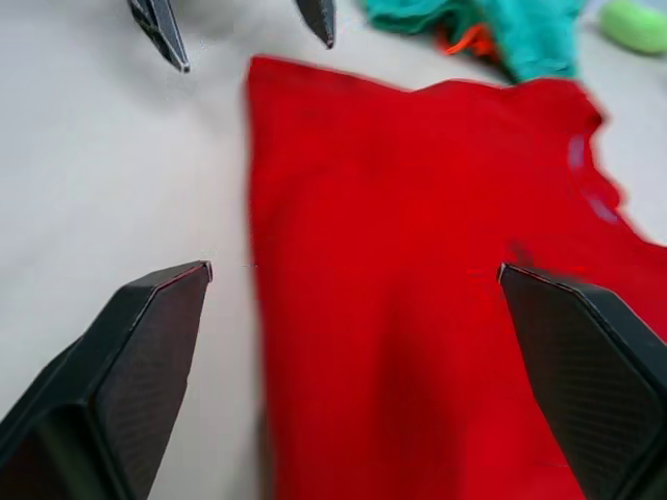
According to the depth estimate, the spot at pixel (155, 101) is 0.202 m from the camera.
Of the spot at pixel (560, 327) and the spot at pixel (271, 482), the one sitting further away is the spot at pixel (271, 482).
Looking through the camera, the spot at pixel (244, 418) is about 0.115 m away.
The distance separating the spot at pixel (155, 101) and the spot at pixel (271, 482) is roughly 0.180 m.
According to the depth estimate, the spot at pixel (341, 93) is 0.223 m from the camera.
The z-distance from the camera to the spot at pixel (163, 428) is 0.073 m.
